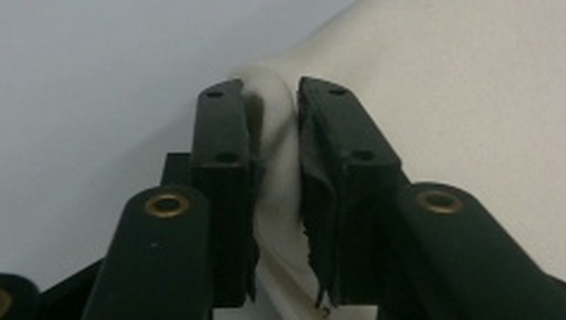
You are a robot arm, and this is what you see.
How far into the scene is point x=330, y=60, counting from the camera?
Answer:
0.123 m
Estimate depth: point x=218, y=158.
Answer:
0.080 m
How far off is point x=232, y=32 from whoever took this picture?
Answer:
0.140 m
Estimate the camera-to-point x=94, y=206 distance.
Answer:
0.116 m
